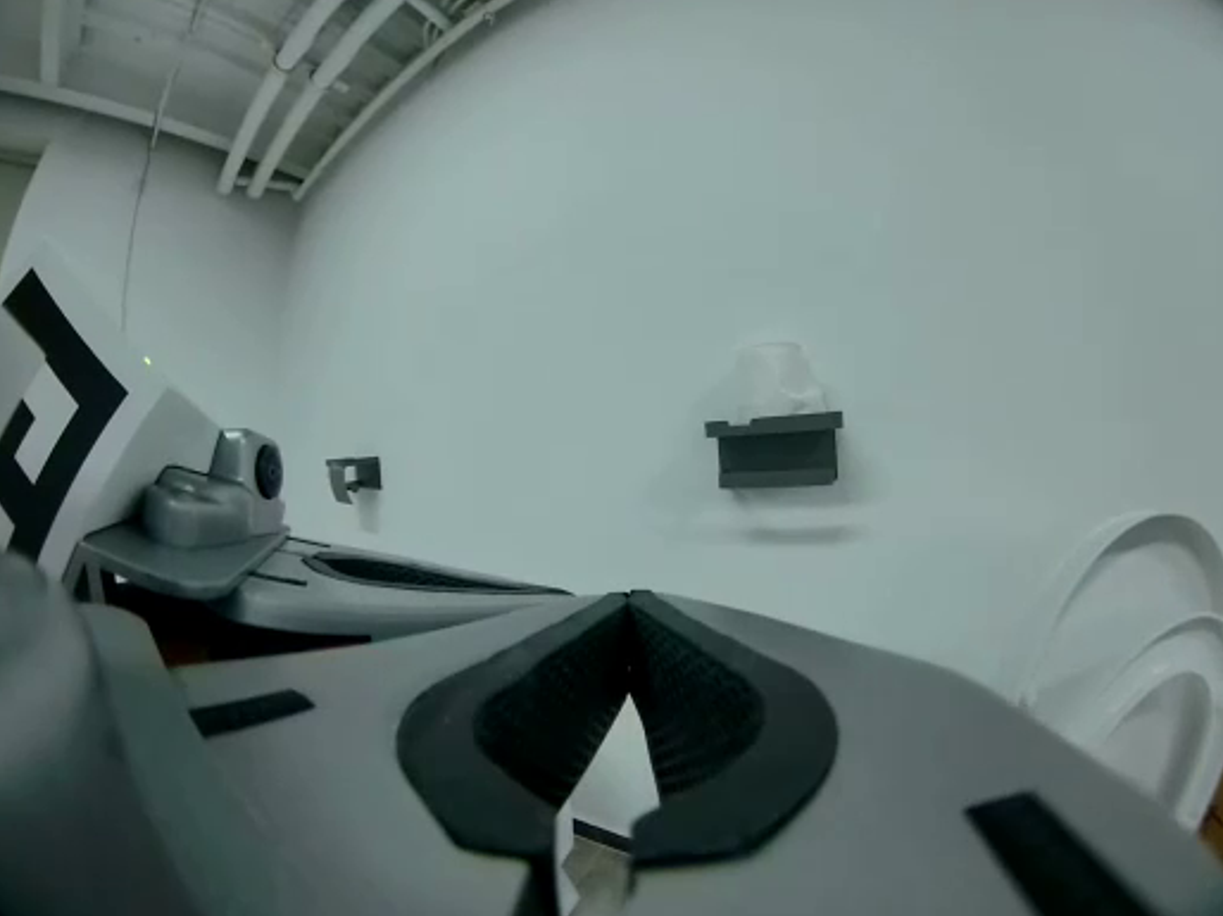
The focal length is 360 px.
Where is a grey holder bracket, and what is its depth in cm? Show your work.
Location: (772, 453)
Opposite edges: (719, 456), (835, 447)
Size in the image = √((835 - 719)² + (456 - 447)²) = 116 px
True size ≈ 16.8 cm
Depth = focal length × true size / size in the image = 360 × 16.8 / 116 = 52.1 cm
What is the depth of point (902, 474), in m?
0.423
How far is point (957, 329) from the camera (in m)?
0.390
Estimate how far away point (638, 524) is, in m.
0.590
